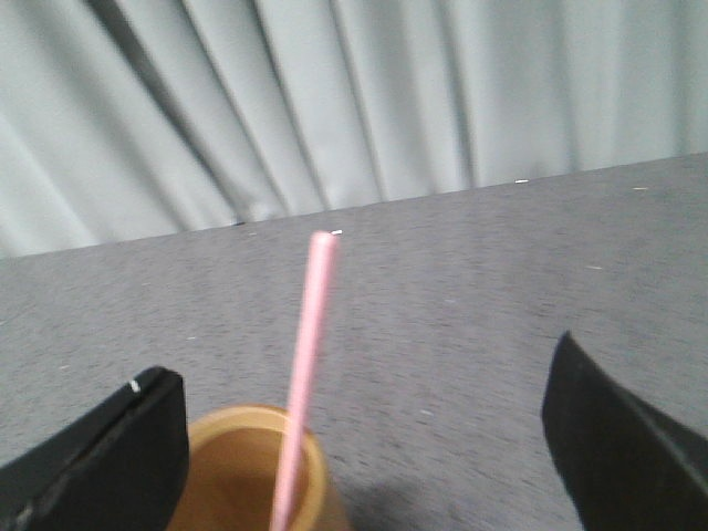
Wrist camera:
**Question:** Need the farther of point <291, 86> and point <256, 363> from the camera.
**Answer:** point <291, 86>

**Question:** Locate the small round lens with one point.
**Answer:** not in frame

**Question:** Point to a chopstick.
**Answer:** <304, 366>

